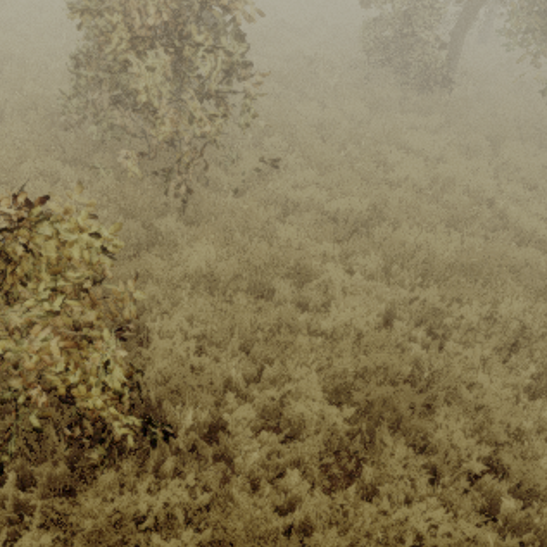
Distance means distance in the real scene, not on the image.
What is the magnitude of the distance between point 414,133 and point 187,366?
837 cm

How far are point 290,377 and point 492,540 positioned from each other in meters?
2.17

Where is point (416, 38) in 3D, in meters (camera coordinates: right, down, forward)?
(3.44, -5.54, 14.82)

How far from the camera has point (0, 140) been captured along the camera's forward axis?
28.5ft

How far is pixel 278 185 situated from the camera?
879 cm

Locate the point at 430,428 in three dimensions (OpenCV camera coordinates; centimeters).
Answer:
(147, 148, 510)

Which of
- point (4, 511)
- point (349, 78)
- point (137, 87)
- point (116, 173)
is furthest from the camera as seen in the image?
point (349, 78)

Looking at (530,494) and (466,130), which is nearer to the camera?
(530,494)

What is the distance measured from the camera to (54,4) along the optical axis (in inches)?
677

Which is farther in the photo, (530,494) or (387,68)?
(387,68)

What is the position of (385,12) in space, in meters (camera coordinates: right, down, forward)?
(2.59, -5.97, 14.40)

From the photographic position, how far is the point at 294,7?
917 inches

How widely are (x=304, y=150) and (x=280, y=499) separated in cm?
753

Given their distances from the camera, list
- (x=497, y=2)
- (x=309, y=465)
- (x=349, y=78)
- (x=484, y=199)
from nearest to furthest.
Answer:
(x=309, y=465) < (x=484, y=199) < (x=349, y=78) < (x=497, y=2)

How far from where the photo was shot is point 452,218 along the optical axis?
9260 millimetres

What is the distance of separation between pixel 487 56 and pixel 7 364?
21.2 m

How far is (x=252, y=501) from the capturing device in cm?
401

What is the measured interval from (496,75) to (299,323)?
16898 mm

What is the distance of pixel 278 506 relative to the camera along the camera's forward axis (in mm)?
4129

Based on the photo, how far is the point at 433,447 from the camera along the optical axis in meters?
4.92

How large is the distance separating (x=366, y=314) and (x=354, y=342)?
473 millimetres

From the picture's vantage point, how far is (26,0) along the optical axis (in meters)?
17.0

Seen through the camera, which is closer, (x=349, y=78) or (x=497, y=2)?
(x=349, y=78)
